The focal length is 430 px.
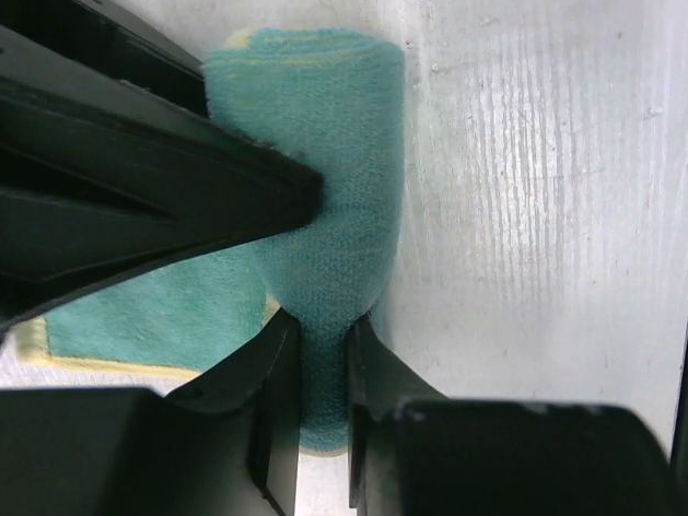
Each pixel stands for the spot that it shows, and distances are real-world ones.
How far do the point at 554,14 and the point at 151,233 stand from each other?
127 millimetres

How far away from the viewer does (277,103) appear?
4.52 inches

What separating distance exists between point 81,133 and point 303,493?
0.596ft

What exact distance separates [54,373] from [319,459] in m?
0.129

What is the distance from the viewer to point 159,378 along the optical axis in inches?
7.35

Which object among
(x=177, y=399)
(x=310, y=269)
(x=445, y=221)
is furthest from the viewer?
(x=445, y=221)

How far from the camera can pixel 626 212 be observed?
0.140 meters

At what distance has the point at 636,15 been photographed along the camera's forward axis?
122 mm

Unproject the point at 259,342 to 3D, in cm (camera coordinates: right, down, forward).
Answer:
(-2.0, 2.0, 10.3)

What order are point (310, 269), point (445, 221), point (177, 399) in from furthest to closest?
point (445, 221), point (310, 269), point (177, 399)

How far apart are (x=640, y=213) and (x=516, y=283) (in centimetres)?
4.4

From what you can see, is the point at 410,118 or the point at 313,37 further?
the point at 410,118

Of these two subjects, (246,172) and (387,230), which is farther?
(387,230)

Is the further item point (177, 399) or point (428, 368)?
point (428, 368)

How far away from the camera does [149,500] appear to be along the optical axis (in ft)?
0.118

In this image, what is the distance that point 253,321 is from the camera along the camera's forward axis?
0.167 meters

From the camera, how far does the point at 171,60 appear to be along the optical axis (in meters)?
0.122

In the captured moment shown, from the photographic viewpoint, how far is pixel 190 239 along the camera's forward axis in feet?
0.361

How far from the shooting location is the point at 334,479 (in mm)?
195

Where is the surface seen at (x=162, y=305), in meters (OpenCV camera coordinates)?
(-0.073, 0.019, 0.172)

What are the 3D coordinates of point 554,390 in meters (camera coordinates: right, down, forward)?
(0.081, 0.051, 0.164)

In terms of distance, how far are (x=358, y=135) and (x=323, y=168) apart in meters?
0.013

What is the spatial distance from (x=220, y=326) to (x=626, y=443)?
0.521 feet
